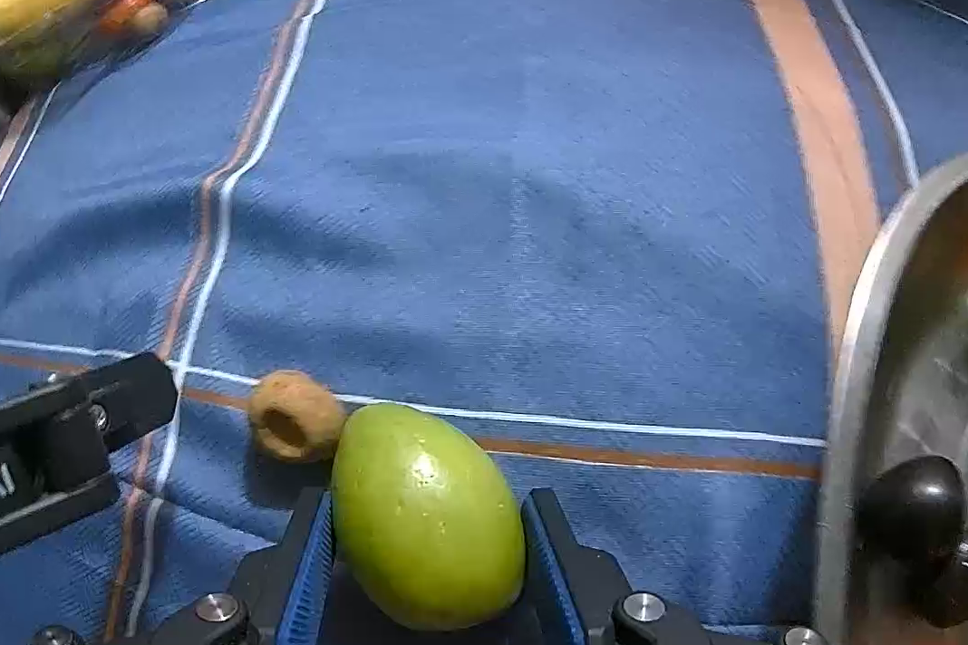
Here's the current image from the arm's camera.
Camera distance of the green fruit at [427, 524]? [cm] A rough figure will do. 10 cm
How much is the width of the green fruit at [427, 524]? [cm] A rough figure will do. 4 cm
